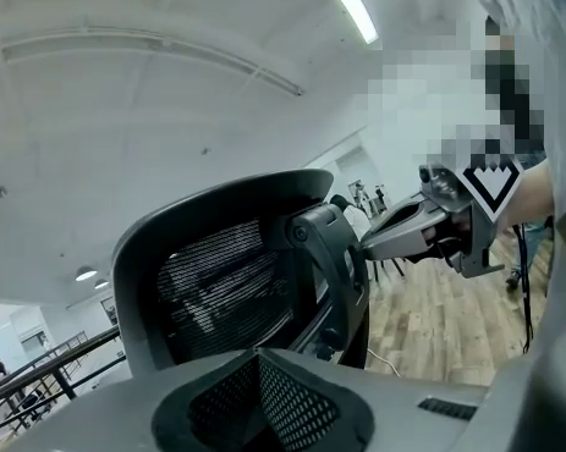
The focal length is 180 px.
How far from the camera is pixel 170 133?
2.72 metres

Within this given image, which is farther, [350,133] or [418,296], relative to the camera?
[350,133]

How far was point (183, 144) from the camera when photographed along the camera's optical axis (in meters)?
3.15

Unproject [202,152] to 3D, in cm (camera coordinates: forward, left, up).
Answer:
(364.0, 166.4, 162.7)

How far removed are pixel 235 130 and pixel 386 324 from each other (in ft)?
13.35

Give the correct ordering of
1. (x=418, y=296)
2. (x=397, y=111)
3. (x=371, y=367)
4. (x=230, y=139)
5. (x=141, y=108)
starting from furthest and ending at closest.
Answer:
(x=230, y=139) → (x=397, y=111) → (x=141, y=108) → (x=418, y=296) → (x=371, y=367)

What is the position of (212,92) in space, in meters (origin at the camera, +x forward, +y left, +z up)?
(2.478, 1.017, 2.121)

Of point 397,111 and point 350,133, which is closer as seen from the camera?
point 397,111

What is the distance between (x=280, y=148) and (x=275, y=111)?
2.518 ft

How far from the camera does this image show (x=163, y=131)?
8.451 ft

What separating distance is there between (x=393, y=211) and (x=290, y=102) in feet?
12.96

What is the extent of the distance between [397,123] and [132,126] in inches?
155.23

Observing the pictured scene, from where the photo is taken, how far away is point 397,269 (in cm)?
210.1

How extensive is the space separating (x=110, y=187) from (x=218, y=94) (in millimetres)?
2607

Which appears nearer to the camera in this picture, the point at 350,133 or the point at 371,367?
the point at 371,367

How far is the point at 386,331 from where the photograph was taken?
1292 mm

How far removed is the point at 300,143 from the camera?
352.3 centimetres

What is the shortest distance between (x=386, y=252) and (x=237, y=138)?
4364mm

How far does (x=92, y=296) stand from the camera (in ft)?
12.50

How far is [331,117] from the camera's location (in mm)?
3078

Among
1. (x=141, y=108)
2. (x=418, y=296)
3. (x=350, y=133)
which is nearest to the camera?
(x=418, y=296)

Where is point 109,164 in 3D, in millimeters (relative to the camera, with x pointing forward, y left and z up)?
(2290, 2833, 1175)

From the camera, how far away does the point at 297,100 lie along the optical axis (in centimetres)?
328.8
